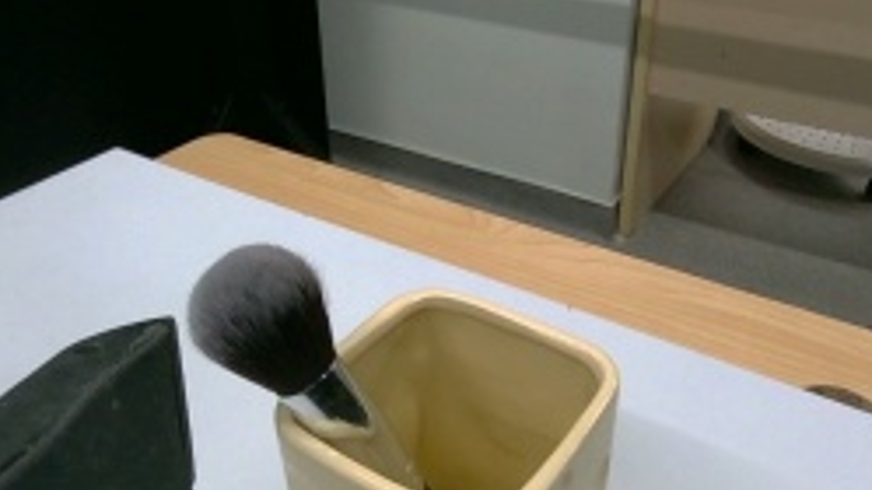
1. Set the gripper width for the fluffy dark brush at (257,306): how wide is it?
about 38 millimetres
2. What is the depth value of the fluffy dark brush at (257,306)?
about 184 millimetres
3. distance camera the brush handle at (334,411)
about 208 millimetres
